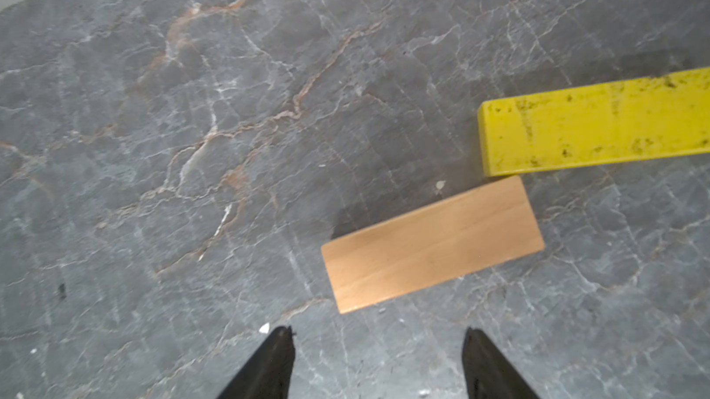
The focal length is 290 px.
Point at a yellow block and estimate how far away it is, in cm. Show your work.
Pixel: (675, 114)
Endpoints: (606, 83), (616, 162)
Size in the image = √((616 - 606)² + (162 - 83)²) = 80 px
Actual size ≈ 2.9 cm
Distance = focal length × actual size / size in the image = 290 × 2.9 / 80 = 10.5 cm
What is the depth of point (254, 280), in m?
0.151
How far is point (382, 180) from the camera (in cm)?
14.3
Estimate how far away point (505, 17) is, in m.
0.138
